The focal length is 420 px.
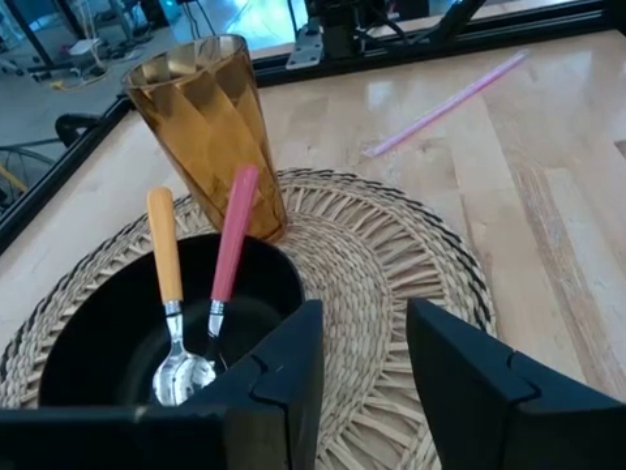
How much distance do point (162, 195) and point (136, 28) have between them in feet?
16.408

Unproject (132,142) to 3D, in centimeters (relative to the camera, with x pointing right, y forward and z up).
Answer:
(-25.9, 61.2, 13.2)

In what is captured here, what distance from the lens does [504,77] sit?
20.05 inches

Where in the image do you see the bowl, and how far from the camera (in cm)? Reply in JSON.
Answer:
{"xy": [85, 359], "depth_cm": 27.2}

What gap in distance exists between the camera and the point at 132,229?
44.2 centimetres

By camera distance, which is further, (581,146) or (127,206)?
(127,206)

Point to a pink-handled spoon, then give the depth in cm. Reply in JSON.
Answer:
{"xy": [223, 261], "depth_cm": 28.3}

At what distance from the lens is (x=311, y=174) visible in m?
0.442

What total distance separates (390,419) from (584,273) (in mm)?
170

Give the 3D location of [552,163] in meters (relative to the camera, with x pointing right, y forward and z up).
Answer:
(0.217, 0.376, 0.064)

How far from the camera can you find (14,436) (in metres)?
0.037

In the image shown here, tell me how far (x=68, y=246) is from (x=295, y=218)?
253mm

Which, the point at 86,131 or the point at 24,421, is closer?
the point at 24,421

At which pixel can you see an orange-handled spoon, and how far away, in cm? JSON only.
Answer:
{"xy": [168, 307], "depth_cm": 27.4}

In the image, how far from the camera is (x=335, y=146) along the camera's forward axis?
479mm

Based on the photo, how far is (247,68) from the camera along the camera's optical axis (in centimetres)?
29.6

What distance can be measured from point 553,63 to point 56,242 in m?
0.616

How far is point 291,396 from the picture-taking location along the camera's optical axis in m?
0.063

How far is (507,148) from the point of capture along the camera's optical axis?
0.407 meters

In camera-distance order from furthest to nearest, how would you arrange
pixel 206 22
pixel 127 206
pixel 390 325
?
pixel 206 22
pixel 127 206
pixel 390 325
